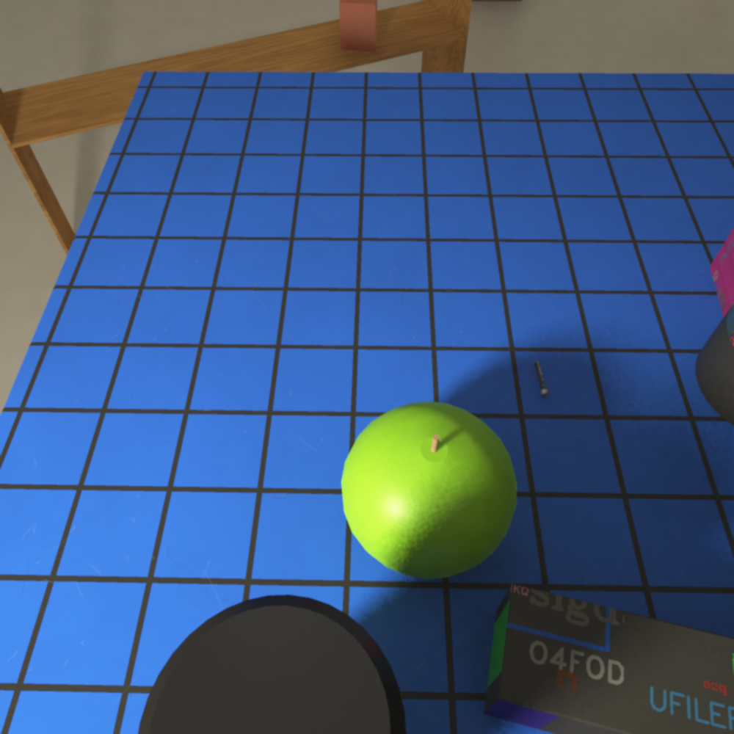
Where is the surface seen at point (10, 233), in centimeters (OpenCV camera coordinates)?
(-76.0, -28.6, 135.3)

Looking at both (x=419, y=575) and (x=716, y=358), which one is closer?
(x=419, y=575)

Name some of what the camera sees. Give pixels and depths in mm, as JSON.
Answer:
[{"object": "bolt", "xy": [541, 381], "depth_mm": 354}]

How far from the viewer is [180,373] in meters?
0.363

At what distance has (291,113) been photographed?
513mm

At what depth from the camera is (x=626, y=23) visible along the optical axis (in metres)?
1.855

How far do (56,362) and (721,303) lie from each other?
399mm

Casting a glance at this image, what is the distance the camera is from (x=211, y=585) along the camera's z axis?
11.54 inches

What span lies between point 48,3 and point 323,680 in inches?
93.24

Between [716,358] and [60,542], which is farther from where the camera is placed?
[716,358]

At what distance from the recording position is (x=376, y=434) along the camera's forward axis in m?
0.267

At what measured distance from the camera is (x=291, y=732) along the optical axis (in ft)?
0.498

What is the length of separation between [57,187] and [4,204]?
0.118 meters

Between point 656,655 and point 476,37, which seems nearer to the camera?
point 656,655

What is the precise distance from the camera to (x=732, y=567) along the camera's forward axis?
0.296 metres

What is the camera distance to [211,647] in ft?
0.535

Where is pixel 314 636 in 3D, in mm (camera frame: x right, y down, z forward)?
(-14, 70, 165)

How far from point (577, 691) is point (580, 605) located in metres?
0.031
